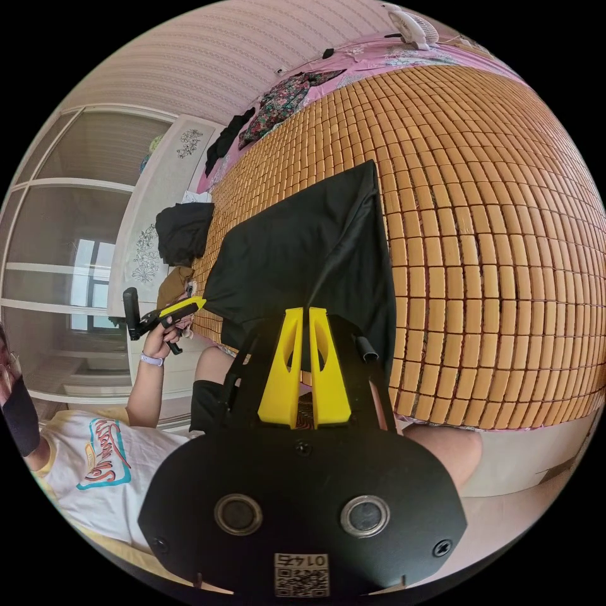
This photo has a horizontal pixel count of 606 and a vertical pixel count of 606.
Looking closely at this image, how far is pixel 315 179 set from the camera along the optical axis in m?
0.318

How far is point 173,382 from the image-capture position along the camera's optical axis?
1120mm

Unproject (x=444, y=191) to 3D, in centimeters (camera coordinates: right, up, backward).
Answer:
(18.7, 15.4, -15.7)

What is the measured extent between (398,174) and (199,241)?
84.5 centimetres

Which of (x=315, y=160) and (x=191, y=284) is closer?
(x=315, y=160)

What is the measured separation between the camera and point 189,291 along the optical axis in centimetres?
77.4

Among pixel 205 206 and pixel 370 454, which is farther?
pixel 205 206

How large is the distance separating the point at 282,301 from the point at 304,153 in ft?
1.236

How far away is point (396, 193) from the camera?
202mm

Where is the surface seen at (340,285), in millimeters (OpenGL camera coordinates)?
(54, 33, -254)

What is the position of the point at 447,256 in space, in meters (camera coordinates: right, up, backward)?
(0.173, 0.062, -0.164)

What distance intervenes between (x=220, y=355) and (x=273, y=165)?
651 millimetres

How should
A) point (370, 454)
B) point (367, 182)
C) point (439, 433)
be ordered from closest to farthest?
point (370, 454)
point (439, 433)
point (367, 182)

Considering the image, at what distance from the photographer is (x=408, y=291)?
199mm

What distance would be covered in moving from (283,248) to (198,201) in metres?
0.776

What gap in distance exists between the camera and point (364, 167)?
22.9 centimetres

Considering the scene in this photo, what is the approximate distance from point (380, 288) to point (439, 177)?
189mm

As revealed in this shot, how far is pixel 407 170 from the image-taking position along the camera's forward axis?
0.191m

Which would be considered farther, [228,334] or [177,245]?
[177,245]

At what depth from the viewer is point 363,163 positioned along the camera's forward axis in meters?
0.232

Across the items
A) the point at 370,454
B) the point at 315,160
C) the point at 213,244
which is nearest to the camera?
the point at 370,454

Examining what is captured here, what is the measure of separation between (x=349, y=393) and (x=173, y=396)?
1655 millimetres

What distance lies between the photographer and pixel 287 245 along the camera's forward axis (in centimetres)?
33.0
